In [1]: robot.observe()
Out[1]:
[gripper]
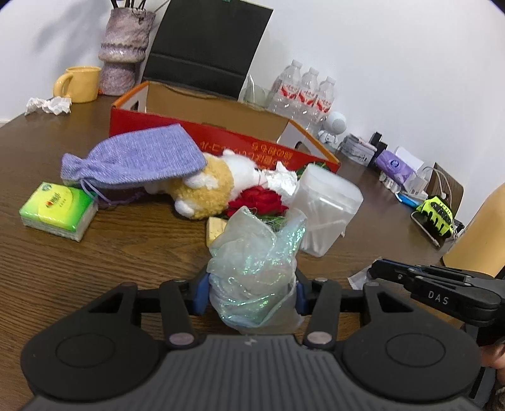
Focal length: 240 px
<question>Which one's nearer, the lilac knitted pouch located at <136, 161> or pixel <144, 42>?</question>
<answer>lilac knitted pouch located at <136, 161></answer>
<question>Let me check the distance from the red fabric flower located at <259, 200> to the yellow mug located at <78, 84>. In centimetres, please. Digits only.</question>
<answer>49</answer>
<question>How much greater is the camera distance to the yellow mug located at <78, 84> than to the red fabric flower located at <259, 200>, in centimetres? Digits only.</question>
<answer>13</answer>
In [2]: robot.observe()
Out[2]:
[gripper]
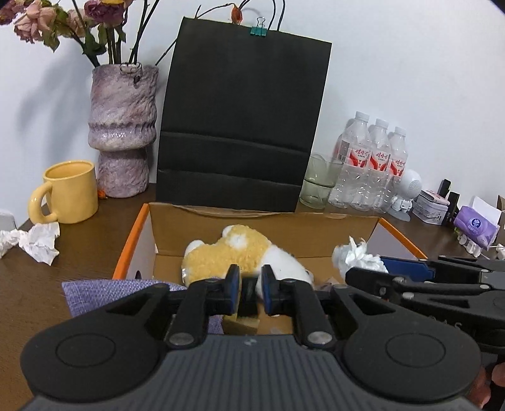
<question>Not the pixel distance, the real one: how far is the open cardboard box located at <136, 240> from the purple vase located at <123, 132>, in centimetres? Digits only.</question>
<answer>23</answer>
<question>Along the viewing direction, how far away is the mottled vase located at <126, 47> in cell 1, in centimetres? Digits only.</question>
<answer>41</answer>
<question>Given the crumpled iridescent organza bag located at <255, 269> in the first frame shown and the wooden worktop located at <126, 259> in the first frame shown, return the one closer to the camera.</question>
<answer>crumpled iridescent organza bag</answer>
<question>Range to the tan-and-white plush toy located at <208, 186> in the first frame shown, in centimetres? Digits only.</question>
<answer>20</answer>
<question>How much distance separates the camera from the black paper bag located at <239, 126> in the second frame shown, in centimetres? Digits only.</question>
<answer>36</answer>
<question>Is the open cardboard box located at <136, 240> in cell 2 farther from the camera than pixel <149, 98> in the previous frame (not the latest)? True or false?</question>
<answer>False</answer>
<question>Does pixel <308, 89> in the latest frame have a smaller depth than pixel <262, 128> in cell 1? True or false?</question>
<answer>True</answer>
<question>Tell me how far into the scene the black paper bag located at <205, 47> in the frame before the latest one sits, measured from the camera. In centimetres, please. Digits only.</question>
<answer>46</answer>
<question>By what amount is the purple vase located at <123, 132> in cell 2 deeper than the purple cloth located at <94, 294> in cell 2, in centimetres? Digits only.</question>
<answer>23</answer>
